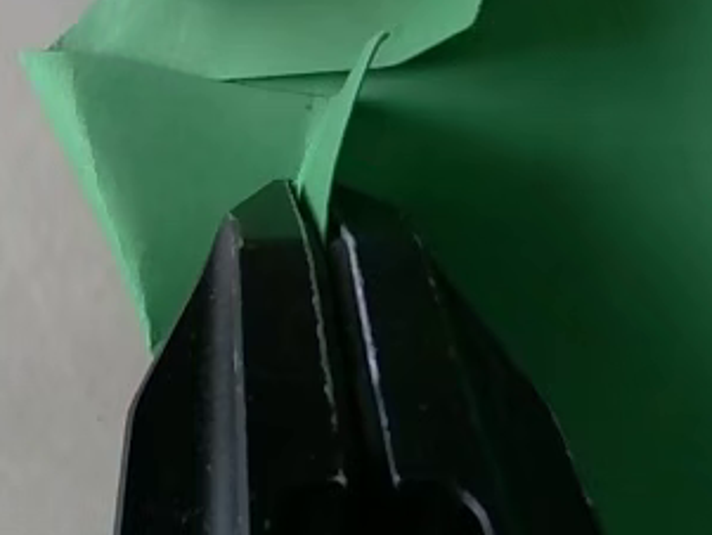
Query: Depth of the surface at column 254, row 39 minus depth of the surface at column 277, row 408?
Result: 5.2cm
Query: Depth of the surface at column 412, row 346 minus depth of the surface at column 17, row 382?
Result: -5.2cm
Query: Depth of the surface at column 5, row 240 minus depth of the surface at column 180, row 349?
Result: 5.3cm
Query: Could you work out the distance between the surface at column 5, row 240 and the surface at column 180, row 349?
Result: 6.4cm
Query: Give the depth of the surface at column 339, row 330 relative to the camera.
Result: 7.1cm
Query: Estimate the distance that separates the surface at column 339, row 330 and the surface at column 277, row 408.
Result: 1.0cm
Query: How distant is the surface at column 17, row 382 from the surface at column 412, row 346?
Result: 7.2cm
